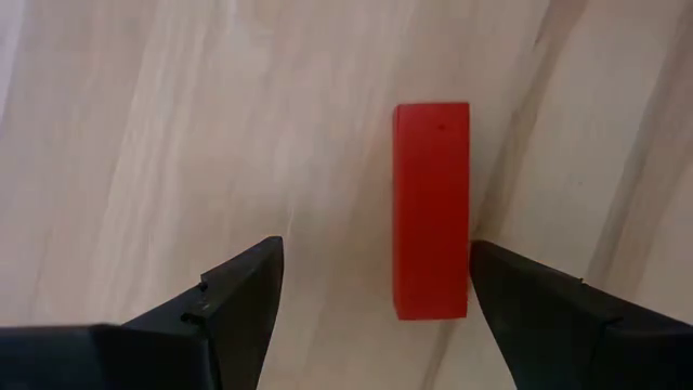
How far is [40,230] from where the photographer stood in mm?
142

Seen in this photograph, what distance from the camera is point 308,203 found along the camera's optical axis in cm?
14.0

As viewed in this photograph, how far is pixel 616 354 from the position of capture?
0.058m

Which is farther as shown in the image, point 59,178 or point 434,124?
point 59,178

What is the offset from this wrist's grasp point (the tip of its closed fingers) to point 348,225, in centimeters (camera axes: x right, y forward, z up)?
(-1.1, 3.1, 0.8)

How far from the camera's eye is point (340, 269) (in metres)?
0.142

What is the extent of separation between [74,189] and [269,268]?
0.107m

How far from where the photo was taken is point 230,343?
66 mm

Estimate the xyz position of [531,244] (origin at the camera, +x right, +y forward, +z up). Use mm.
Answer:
(73, 139, -18)

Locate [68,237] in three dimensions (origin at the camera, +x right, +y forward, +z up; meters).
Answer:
(-0.115, 0.142, -0.016)

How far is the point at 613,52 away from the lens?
133 millimetres

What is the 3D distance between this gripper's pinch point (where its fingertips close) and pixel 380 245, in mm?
31

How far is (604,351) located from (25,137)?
19.8 cm

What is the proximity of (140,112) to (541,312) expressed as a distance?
15.1cm

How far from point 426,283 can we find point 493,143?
6.1 centimetres

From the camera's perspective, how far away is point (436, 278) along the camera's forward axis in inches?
4.73

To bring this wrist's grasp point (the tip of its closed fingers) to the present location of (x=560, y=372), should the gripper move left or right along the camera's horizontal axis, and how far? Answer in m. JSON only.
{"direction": "right", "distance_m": 0.033}

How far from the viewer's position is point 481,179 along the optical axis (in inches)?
5.42

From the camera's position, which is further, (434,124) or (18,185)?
(18,185)

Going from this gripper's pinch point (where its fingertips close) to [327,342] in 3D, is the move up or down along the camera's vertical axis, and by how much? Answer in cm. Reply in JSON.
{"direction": "down", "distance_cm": 4.0}

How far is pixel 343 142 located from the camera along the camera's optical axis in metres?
0.138

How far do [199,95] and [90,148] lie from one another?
50 millimetres

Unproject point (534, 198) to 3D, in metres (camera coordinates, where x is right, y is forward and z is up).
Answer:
(0.073, 0.138, 0.000)
